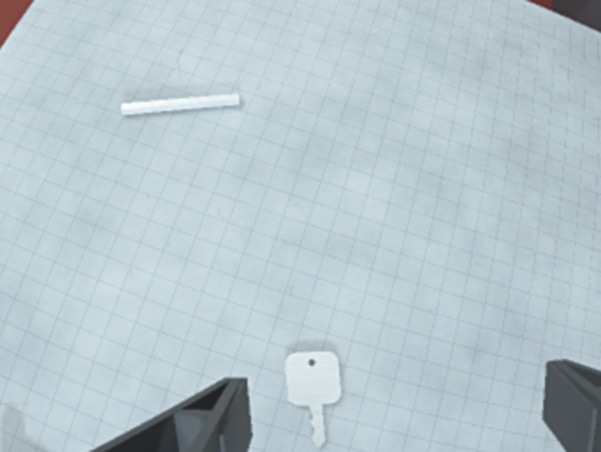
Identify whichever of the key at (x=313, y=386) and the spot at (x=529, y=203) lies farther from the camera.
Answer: The spot at (x=529, y=203)
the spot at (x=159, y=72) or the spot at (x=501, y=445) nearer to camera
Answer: The spot at (x=501, y=445)
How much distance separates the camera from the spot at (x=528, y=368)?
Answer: 29.6 cm
